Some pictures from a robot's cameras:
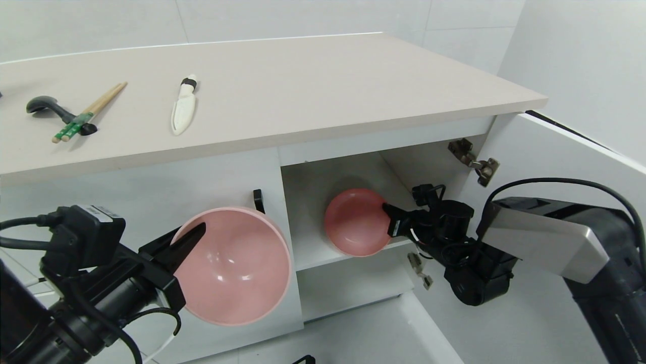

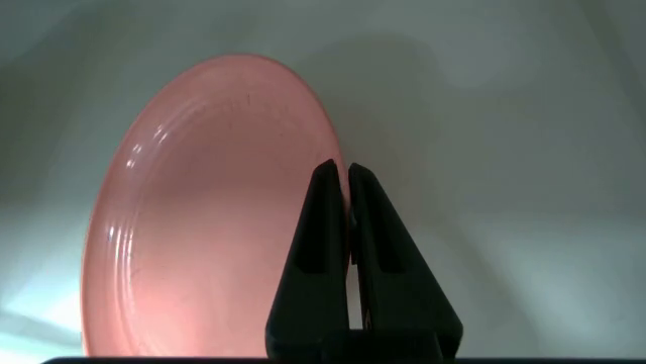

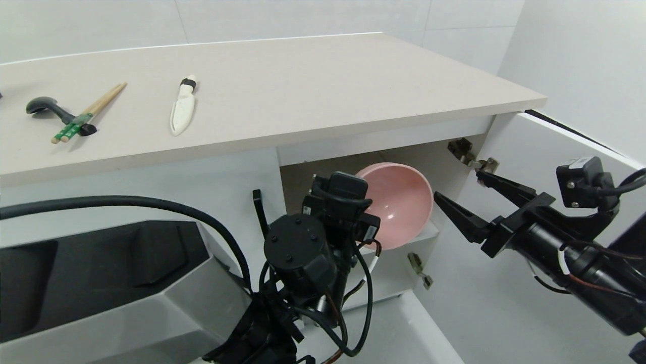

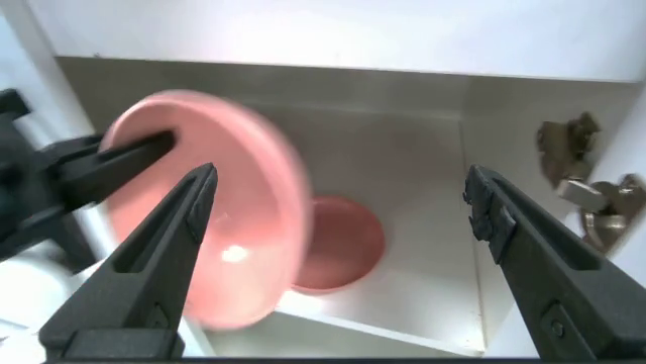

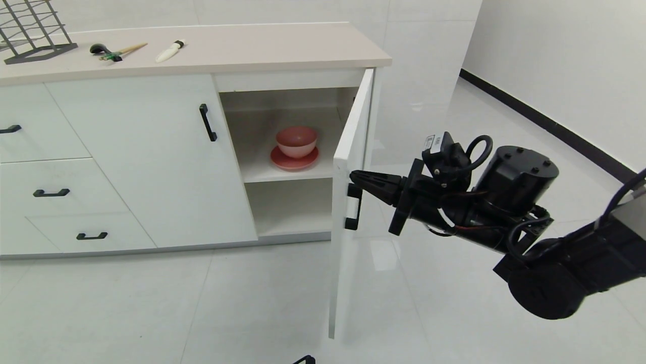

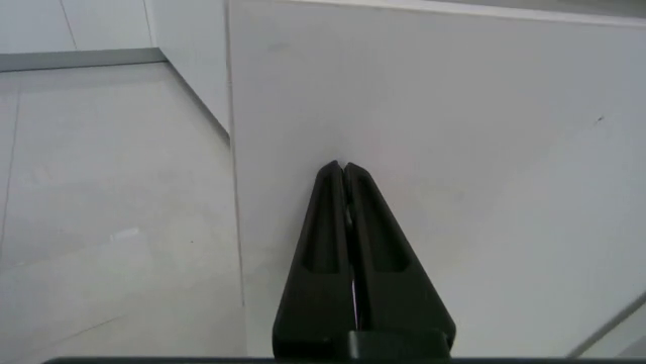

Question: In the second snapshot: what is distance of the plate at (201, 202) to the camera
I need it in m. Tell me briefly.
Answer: 0.182 meters from the camera.

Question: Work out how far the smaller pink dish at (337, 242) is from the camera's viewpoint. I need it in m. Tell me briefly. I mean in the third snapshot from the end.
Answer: 0.451 meters from the camera.

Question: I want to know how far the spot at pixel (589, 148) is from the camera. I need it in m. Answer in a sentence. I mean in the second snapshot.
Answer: I'd say 0.151 meters.

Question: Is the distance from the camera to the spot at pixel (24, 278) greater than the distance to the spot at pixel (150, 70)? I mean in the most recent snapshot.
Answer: No.

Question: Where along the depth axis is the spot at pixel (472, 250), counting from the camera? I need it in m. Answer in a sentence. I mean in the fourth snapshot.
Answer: The spot at pixel (472, 250) sits about 0.434 meters away.

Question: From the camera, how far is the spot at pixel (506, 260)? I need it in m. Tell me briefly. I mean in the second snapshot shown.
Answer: Looks like 0.137 meters.

